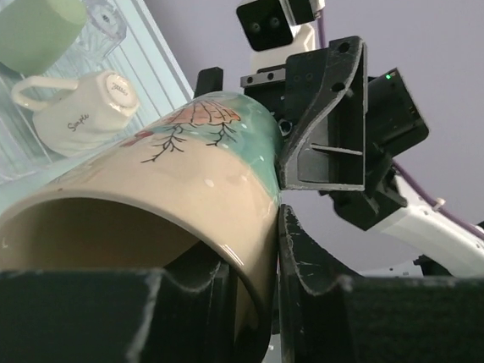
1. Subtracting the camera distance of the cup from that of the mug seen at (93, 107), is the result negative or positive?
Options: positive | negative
positive
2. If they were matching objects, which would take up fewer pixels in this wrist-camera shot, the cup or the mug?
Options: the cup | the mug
the mug
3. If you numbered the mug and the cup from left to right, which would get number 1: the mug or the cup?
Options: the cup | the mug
the mug
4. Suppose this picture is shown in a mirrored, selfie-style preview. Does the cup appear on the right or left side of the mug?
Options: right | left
left
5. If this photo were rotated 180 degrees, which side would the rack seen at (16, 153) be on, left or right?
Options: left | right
right
